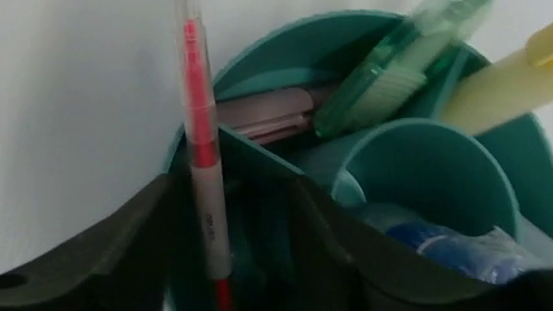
[request] Compare the mint-green highlighter at (x=403, y=55) and the teal tub at (x=539, y=178): which one is farther from the gripper's fingertips?
[reply] the teal tub
[request] Are the fingertips left or right of the blue-capped bottle at (x=448, y=242) from this viewpoint?
[reply] left
[request] Quick check: is the inner round cup at (x=429, y=171) more than 2 inches away from the fingertips on the gripper, as the crow flies?
[reply] yes
[request] In the picture, would the blue-capped bottle at (x=448, y=242) be moved right or left to get to the yellow stick at (x=552, y=55)?
[reply] right
